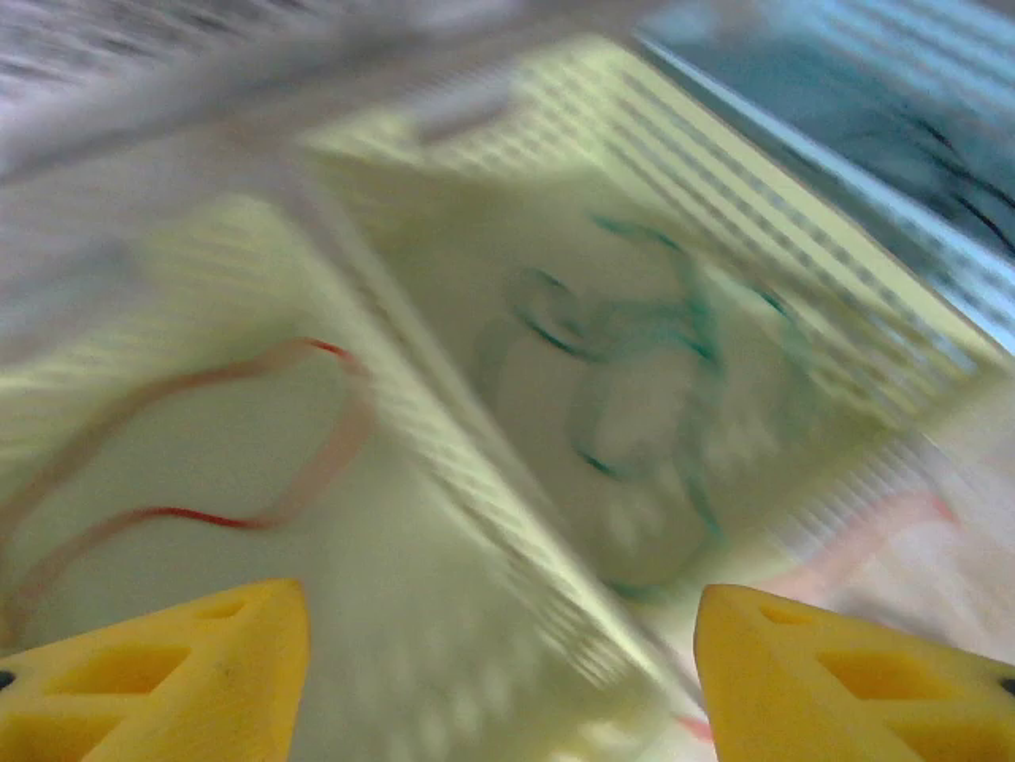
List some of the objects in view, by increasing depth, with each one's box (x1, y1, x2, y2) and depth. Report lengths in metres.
1. white plastic basket: [2, 197, 676, 762], 0.273 m
2. red cable: [0, 338, 373, 637], 0.320 m
3. green cable: [473, 214, 810, 540], 0.357 m
4. light yellow plastic basket: [303, 40, 1005, 610], 0.405 m

